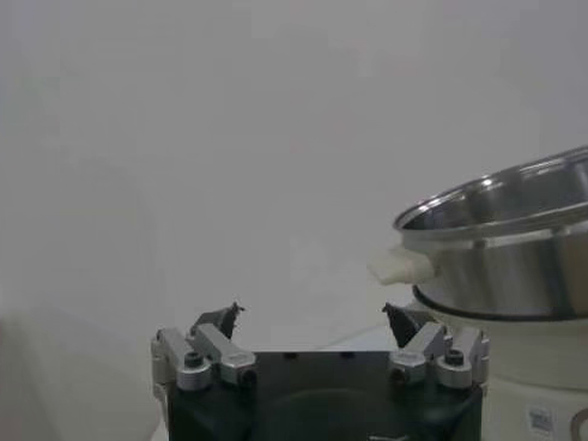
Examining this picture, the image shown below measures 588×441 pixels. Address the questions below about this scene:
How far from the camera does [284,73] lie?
0.633 m

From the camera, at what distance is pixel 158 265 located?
0.653 meters

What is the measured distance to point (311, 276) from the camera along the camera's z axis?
67.9cm

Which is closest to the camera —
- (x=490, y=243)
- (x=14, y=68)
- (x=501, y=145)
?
(x=490, y=243)

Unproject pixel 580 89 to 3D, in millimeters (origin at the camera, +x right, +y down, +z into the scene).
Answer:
(525, -240, 728)

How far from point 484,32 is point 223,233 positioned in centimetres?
57.9

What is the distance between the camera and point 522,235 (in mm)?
256

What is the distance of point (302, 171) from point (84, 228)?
1.205 ft

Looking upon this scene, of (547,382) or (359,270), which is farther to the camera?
(359,270)

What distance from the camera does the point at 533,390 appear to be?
0.283m

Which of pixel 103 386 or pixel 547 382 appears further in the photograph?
pixel 103 386

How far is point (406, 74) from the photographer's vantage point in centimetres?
67.8

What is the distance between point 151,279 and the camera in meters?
0.656

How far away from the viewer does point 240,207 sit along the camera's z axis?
65.3 cm

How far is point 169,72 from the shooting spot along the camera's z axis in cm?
61.7

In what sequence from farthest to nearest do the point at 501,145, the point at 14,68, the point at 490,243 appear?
the point at 501,145 → the point at 14,68 → the point at 490,243

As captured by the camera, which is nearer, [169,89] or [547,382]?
[547,382]

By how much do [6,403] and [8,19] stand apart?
62.5 cm

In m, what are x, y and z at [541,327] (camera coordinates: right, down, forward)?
(0.166, 0.071, 0.262)

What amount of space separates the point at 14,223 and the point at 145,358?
0.307 meters

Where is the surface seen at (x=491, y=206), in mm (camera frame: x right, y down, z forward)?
(237, -16, 476)

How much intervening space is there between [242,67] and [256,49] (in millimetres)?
36

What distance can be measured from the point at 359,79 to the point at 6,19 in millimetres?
550
